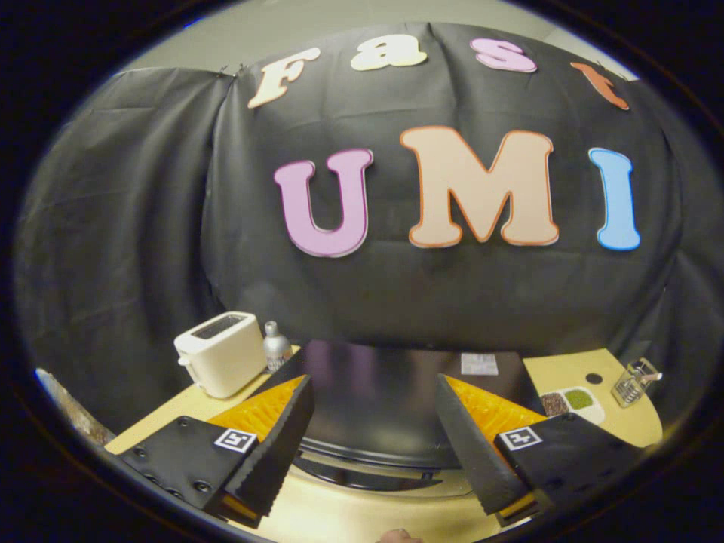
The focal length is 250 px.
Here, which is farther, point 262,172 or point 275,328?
point 262,172

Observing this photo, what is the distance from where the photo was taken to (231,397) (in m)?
0.436

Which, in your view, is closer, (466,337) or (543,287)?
(543,287)

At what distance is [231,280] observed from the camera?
791 millimetres

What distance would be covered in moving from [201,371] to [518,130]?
93.1 cm

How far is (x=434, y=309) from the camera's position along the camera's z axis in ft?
2.036

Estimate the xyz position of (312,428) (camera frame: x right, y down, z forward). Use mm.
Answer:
(-52, 175, 192)

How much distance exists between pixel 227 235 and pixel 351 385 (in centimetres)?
71.2

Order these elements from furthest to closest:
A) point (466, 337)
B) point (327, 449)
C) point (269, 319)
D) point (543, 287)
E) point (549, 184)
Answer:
point (269, 319) → point (466, 337) → point (543, 287) → point (549, 184) → point (327, 449)

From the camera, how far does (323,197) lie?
2.086 feet

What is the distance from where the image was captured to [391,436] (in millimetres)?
179

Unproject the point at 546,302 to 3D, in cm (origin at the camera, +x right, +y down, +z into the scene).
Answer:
(46.9, 8.7, 50.1)

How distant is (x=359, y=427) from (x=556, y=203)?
2.059 feet

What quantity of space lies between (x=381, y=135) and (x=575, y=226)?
54.3 centimetres

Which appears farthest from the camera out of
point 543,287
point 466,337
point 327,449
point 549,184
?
point 466,337

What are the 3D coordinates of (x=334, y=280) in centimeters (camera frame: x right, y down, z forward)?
(-7.8, 2.8, 69.8)

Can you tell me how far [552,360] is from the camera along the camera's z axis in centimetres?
51.1

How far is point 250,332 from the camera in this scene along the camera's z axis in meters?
0.523

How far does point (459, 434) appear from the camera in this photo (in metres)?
0.083

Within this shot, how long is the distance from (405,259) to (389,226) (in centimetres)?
10.2

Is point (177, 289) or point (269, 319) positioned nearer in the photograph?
point (177, 289)

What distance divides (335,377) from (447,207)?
0.460 metres

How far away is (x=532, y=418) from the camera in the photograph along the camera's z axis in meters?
0.069
